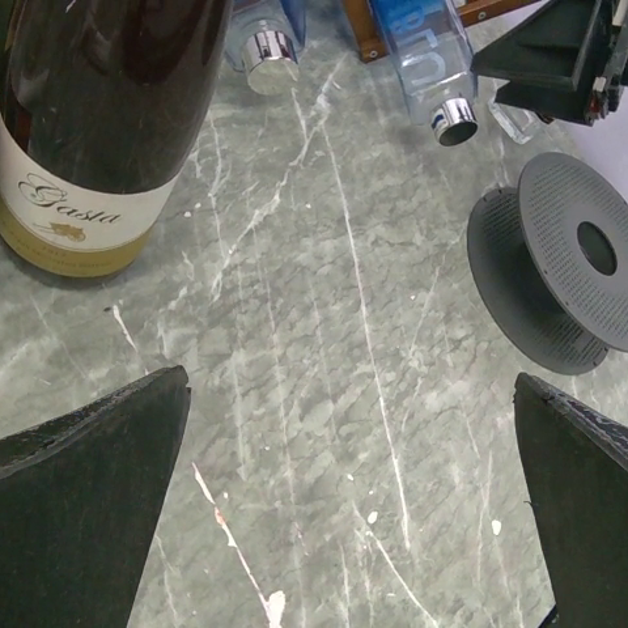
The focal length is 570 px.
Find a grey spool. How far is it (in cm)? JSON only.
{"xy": [556, 343], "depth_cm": 52.2}
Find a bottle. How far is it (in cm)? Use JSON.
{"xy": [110, 62], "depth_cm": 18.3}
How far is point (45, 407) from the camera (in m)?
0.280
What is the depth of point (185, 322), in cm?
33.7
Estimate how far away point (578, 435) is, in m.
0.103
